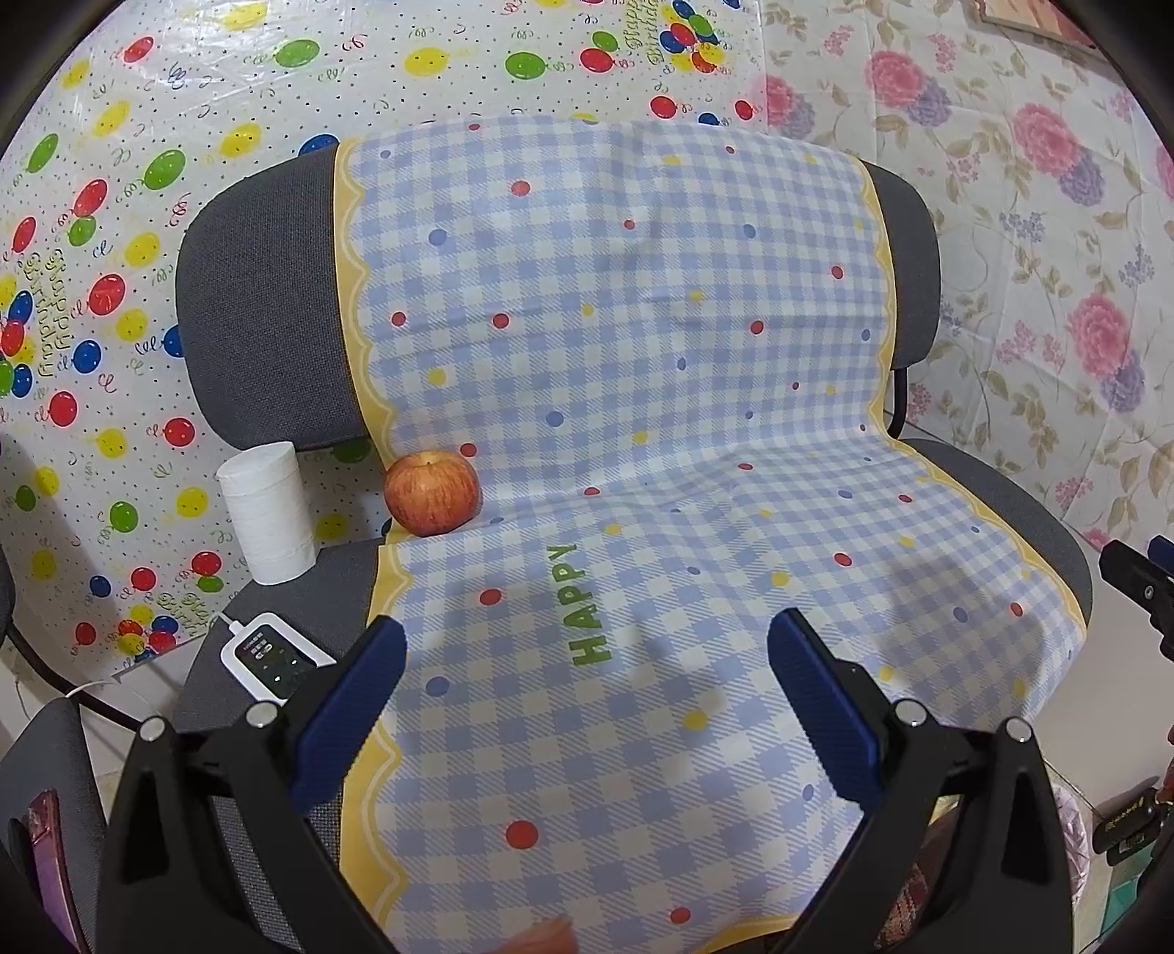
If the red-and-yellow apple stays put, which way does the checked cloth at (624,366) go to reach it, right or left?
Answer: left
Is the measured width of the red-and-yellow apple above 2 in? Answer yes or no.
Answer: yes
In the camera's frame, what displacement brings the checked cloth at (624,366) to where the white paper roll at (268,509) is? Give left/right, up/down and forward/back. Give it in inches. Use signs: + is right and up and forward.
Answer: (-11, -5, -4)
